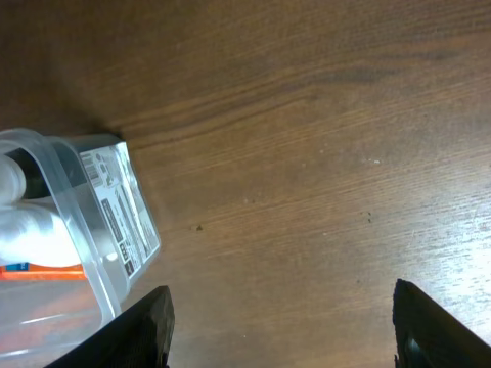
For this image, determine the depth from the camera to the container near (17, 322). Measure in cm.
33.1 cm

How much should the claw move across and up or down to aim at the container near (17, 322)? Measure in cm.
25.6 cm left / 19.5 cm down

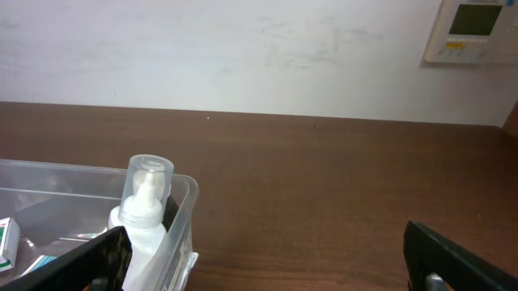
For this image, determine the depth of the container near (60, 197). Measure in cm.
25.7 cm

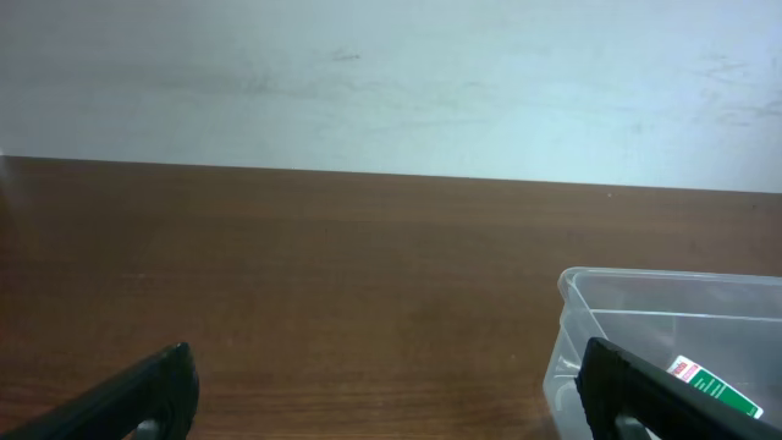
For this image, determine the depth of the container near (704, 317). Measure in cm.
27.2 cm

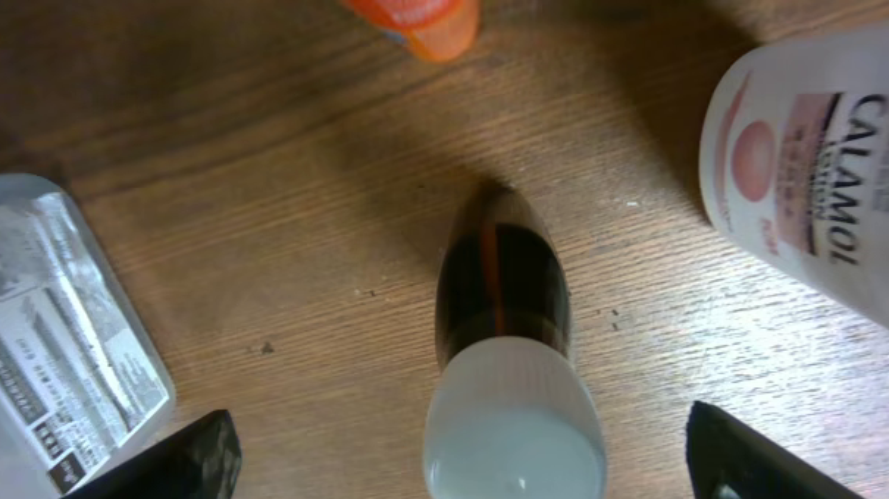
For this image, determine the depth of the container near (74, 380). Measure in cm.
15.5 cm

